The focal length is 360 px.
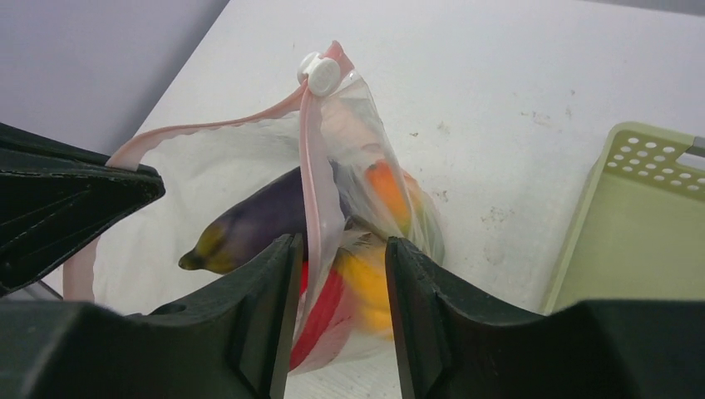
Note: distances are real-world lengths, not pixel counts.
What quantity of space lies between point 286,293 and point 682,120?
514 millimetres

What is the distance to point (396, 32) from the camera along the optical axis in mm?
562

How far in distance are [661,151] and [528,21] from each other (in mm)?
272

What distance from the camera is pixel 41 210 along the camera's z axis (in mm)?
157

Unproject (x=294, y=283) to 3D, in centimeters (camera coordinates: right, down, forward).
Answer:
(-2.1, 3.2, 13.8)

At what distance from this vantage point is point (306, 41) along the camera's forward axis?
600mm

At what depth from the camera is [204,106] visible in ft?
1.97

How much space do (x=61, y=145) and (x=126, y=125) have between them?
0.52 meters

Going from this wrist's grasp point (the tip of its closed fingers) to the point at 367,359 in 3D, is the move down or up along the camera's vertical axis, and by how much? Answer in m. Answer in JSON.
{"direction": "down", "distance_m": 0.159}

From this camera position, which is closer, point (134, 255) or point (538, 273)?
point (538, 273)

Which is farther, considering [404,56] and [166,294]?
[404,56]

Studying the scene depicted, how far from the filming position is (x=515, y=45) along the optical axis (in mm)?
503

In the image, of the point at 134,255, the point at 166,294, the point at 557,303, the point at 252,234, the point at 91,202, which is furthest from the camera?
the point at 134,255

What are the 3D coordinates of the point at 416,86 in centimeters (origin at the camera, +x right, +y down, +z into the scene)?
(9.6, -16.2, 51.6)

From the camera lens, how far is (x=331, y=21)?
0.60 m

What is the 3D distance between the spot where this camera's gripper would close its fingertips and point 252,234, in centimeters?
10.8

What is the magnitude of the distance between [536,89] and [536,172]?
0.12 metres

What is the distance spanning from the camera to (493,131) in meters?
0.46

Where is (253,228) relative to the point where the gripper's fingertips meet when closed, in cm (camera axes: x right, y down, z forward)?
(-6.1, 0.1, 8.9)

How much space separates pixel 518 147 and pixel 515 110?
0.177ft

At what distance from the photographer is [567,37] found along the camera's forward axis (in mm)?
489

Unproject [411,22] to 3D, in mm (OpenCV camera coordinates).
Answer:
(96, -276, 562)

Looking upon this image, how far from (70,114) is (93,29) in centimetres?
12.9

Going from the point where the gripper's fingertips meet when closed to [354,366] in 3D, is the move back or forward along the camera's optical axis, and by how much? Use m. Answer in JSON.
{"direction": "forward", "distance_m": 0.248}

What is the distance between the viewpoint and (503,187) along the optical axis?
1.422 feet

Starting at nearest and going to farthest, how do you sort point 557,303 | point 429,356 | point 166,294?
point 429,356 < point 557,303 < point 166,294

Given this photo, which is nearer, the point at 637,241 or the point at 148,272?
the point at 637,241
